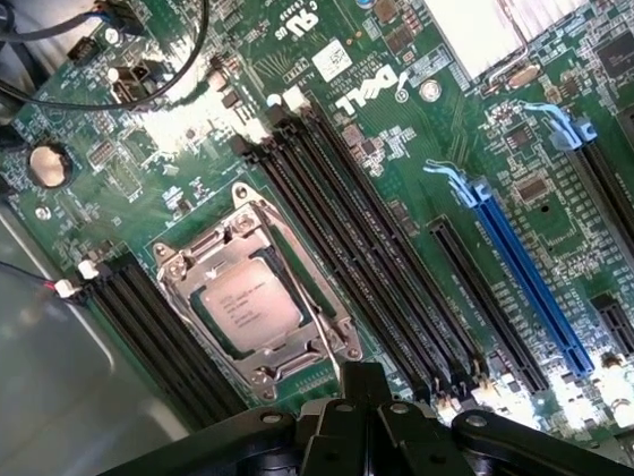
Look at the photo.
<question>How far away from the viewer does the cpu seen at (251, 307) sit, in inches? A rough figure will do.</question>
<answer>It's about 9 inches away.</answer>
<question>Please compute the straight-line distance between the cpu seen at (251, 307) and the motherboard seen at (418, 147). (in inches) A rough figure will do.</question>
<answer>Around 4 inches.</answer>
<question>For this image, determine the depth of the motherboard seen at (418, 147). (in inches) A rough figure will do.</question>
<answer>It's roughly 7 inches from the lens.</answer>
<question>Quick one: depth of pixel (126, 270), in inches? A rough figure will do.</question>
<answer>Pixel (126, 270) sits about 9 inches away.</answer>
<question>Answer this for the image: pixel (580, 56) closer to the camera than pixel (258, 247)? (Y/N)</question>
<answer>Y</answer>
<question>Please report the distance between the lens and pixel (480, 308). (in inches) A rough figure will do.</question>
<answer>8 inches or so.</answer>
<question>From this vantage point, how far off is pixel (562, 155), in inches? A rough figure will do.</question>
<answer>Estimated at 7 inches.</answer>
<question>Measure pixel (562, 155) to pixel (126, 270), straight line. (in inches) A rough figure will do.</question>
<answer>8 inches or so.</answer>
